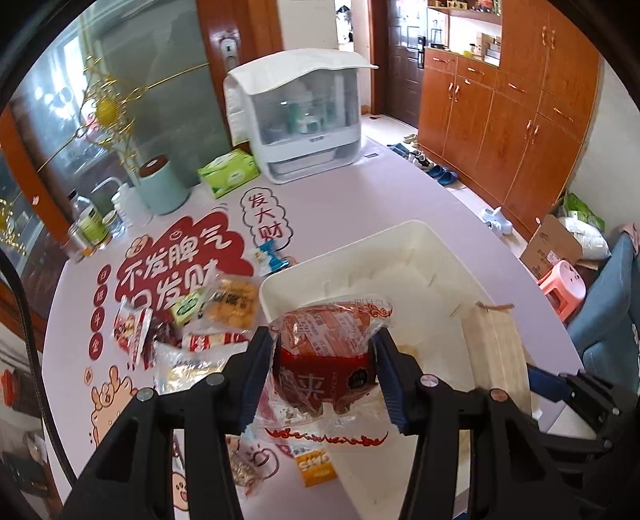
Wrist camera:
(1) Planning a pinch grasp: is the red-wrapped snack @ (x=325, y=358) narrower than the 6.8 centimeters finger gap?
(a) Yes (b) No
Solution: (a)
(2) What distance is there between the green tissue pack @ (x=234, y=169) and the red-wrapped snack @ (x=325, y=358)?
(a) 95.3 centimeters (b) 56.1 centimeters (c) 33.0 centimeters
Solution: (b)
